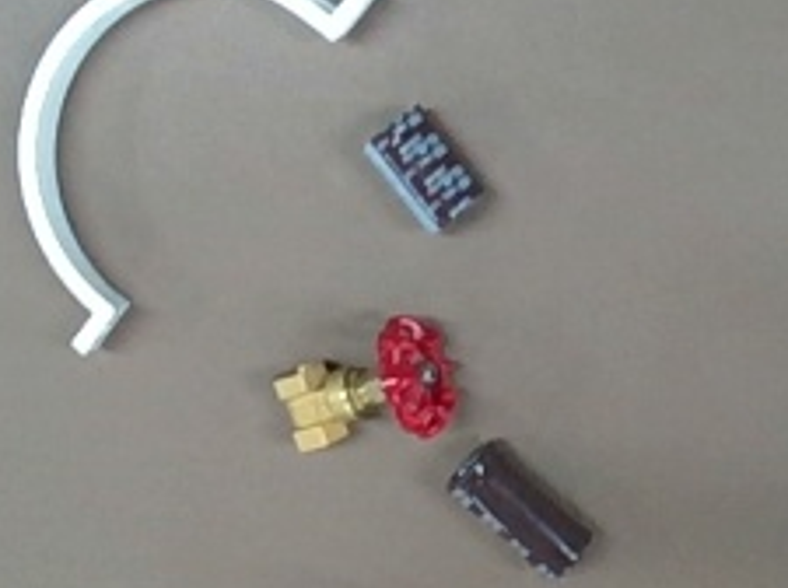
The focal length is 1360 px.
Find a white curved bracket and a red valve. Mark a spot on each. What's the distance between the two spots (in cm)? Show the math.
White curved bracket: pixel (330, 19), depth ≈ 54.8 cm
Red valve: pixel (408, 348), depth ≈ 55.6 cm
Offset in the image plane ≈ 13.6 cm
Depth offset = 55.6 − 54.8 = 0.8 cm
Distance = √(offset in the image plane² + depth offset²) = √(13.6² + 0.8²) = 13.6 cm
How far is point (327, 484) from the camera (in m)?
0.613
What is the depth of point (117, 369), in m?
0.612
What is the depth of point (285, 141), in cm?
58.4
